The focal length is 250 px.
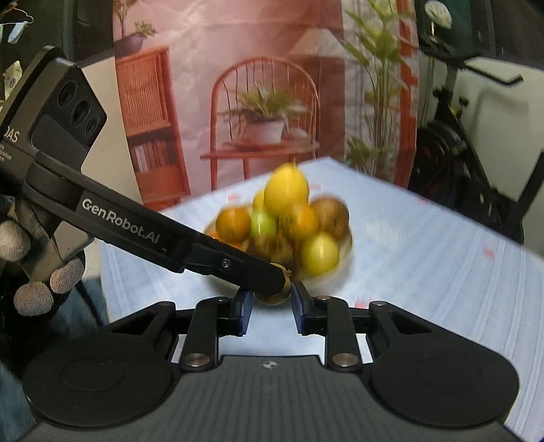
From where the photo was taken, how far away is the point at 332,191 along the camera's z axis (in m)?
0.484

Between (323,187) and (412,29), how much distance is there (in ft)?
3.195

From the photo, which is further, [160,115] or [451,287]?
[160,115]

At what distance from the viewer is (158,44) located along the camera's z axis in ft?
2.150

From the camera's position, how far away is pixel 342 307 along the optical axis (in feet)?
0.295

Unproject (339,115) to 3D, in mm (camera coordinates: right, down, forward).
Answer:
(276, -429, 922)

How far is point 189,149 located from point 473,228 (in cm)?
88.9

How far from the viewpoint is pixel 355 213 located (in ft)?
1.343

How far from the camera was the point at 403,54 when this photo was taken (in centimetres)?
80.9

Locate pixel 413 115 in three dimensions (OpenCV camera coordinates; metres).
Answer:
(0.659, -0.495, 0.956)

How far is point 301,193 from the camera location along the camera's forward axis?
0.908 ft

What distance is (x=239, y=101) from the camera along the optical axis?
32.61 inches

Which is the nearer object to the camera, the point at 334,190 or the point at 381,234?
the point at 381,234

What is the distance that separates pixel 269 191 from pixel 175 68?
2.384 ft

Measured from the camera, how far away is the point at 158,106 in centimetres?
77.0

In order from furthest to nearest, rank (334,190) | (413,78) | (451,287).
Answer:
(413,78) > (334,190) > (451,287)

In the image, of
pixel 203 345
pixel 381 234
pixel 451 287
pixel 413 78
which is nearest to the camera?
pixel 203 345

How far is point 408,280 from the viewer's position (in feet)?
0.879

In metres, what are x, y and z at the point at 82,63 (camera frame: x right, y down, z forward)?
(-0.956, -0.820, 0.834)

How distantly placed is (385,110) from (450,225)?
775mm

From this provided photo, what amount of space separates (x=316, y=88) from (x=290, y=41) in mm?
209

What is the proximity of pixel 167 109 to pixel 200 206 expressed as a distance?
550mm

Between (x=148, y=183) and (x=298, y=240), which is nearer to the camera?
(x=298, y=240)
